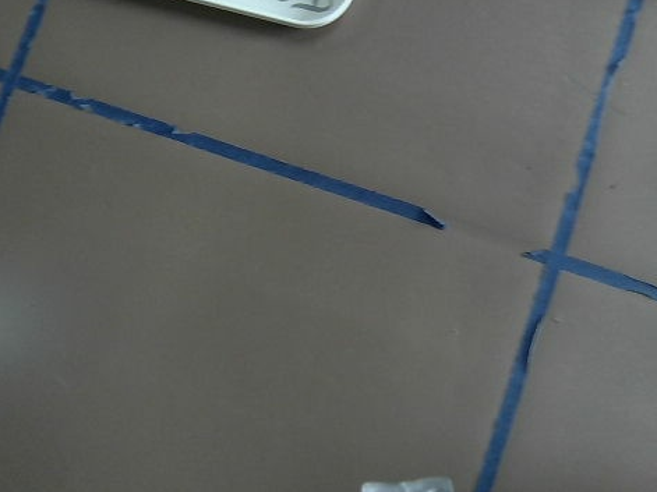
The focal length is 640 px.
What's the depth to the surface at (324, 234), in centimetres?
~42.9 cm
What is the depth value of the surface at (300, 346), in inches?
~16.7 in
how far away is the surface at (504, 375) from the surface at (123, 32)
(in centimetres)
~35.1 cm
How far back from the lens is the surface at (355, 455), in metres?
~0.413 m
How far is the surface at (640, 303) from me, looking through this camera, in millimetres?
~401 mm
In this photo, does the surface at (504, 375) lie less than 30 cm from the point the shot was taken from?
no
